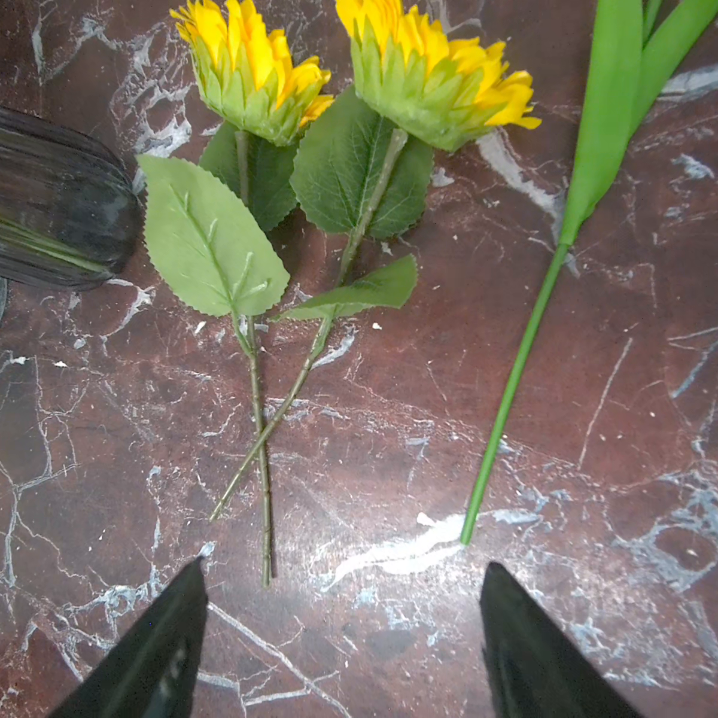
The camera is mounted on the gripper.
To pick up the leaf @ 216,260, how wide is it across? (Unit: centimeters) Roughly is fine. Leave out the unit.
6

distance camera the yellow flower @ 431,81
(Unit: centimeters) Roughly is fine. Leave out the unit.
16

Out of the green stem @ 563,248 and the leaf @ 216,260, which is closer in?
green stem

